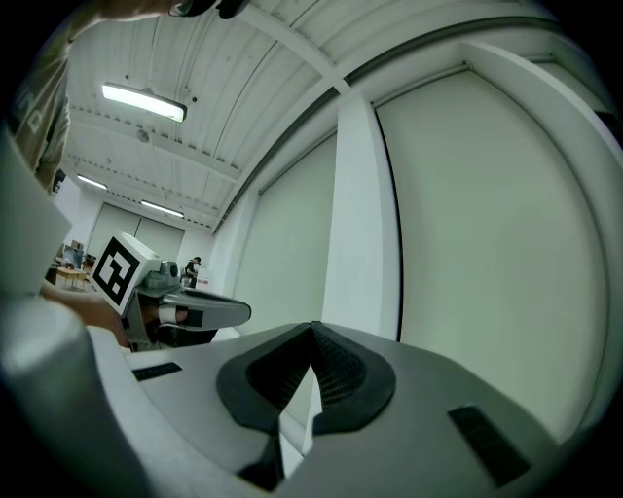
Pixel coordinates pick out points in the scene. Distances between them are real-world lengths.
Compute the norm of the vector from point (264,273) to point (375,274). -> Estimated: 100.7 cm.
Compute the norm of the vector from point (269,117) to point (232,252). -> Estimated: 161.5 cm.
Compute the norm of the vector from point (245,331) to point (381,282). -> Estimated: 130.0 cm.
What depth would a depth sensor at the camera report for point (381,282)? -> Point (381,282) sits about 37.2 cm away.
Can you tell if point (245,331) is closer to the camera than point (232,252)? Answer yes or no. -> yes
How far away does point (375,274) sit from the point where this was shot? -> 39.0 cm, roughly.
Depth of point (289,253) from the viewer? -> It's 101.1 cm away.
